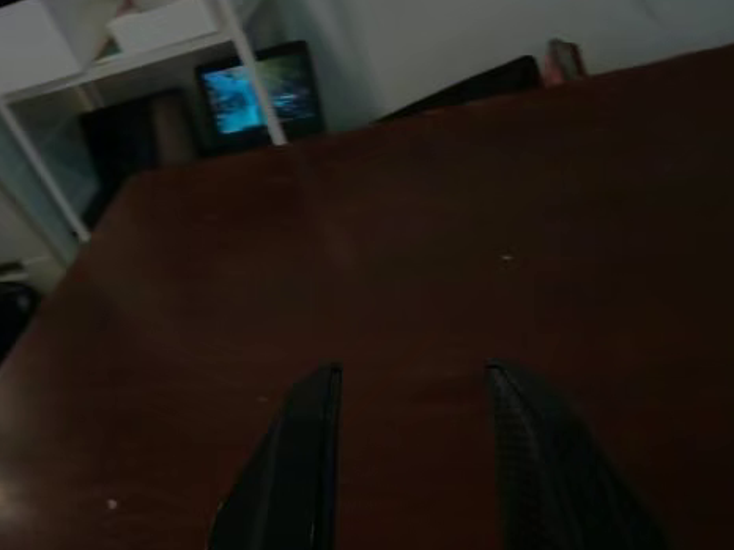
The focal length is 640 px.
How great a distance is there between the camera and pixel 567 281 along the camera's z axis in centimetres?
30.3

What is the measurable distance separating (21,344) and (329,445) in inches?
15.86

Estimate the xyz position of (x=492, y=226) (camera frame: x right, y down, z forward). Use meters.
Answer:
(0.068, -0.027, 0.351)

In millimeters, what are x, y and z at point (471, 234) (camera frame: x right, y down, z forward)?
(57, -22, 352)

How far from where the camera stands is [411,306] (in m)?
0.32

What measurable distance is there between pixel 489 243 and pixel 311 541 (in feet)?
0.94

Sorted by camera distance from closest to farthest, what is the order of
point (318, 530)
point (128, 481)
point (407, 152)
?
point (318, 530) < point (128, 481) < point (407, 152)

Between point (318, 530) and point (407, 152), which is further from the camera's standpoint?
point (407, 152)

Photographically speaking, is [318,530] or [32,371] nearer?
[318,530]

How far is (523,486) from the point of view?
0.08 metres

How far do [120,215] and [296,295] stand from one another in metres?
0.22

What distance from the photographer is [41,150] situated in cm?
118.8

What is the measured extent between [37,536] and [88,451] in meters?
0.05

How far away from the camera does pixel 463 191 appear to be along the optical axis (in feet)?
1.25

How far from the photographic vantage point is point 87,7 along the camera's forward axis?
1.06 metres

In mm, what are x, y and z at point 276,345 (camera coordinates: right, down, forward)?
(-47, 37, 332)

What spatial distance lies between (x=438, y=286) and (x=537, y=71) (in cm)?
85.6

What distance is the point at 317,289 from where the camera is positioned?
35.7cm

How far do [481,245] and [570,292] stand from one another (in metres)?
0.06

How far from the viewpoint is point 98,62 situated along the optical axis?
1059 mm

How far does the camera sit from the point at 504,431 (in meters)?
0.09

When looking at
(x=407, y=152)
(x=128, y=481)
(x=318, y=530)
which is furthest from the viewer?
(x=407, y=152)

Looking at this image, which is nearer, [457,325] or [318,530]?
[318,530]
